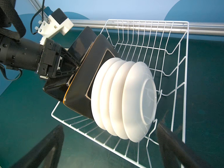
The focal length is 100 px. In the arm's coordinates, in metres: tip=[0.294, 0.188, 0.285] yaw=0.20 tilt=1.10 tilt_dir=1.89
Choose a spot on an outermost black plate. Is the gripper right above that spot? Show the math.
Outermost black plate: pixel (84, 40)
Going straight down, the gripper lands at: (122, 138)
Offset right in the image ≈ -0.084 m
Offset up in the image ≈ 0.224 m
Image right, in the arm's axes = (cos(yaw), sin(yaw)) = (cos(0.20), sin(0.20)) = (0.980, 0.199)
Image up, in the arm's axes = (-sin(yaw), cos(yaw)) = (-0.199, 0.980)
Move = offset right · image right + offset up · image up = -0.084 · (0.980, 0.199) + 0.224 · (-0.199, 0.980) = (-0.127, 0.203) m
New position = tip + move = (0.294, 0.188) + (-0.127, 0.203) = (0.167, 0.391) m
Distance to move = √((-0.127)² + 0.203²) = 0.239 m
Lined up (within 0.02 m)? 0.239 ≥ 0.02, so no
